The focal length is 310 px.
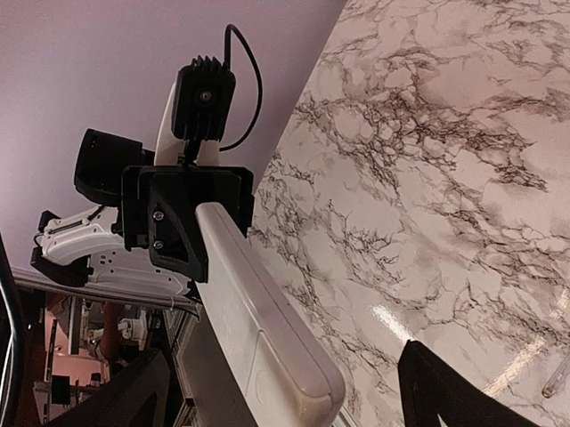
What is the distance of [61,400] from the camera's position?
89.05 inches

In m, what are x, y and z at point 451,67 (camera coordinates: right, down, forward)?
(0.246, -0.205, 0.355)

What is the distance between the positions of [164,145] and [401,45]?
1.438 ft

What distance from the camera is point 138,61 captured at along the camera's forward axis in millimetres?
558

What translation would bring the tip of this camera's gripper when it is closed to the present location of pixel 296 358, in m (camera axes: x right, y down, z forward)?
(0.003, -0.008, -0.010)

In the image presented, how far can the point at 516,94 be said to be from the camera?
0.271 metres

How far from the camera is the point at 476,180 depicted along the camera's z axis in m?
0.307

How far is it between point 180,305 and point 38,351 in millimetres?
3564

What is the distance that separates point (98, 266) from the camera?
46.3cm

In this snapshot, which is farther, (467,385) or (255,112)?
(255,112)

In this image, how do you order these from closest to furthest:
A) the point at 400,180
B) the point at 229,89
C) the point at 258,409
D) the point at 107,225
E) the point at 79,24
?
the point at 258,409 → the point at 229,89 → the point at 107,225 → the point at 400,180 → the point at 79,24

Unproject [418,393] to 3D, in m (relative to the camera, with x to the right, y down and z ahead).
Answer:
(0.045, 0.059, 0.080)

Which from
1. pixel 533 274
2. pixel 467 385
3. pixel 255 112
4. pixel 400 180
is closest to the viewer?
pixel 467 385

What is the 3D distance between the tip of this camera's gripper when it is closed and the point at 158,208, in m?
0.135

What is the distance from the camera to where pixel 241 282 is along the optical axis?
115mm

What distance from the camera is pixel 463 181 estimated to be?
0.322 meters

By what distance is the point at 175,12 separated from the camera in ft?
1.768

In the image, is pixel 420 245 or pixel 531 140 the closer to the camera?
pixel 531 140

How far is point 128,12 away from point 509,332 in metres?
0.815

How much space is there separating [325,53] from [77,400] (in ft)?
12.103

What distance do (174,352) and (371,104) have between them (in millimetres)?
1009

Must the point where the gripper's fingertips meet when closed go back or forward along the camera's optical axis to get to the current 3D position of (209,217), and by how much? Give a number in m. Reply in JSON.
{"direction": "forward", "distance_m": 0.063}

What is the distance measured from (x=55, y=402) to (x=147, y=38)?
11.757 ft

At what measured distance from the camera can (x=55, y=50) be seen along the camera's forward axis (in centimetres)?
46.8

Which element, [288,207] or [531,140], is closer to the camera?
[531,140]

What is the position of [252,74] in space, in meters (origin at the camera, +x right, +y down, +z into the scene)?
(-0.060, -0.322, 0.673)

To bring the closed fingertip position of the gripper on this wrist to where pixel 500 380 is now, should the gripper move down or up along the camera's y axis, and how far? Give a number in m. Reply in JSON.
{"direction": "down", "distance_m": 0.123}
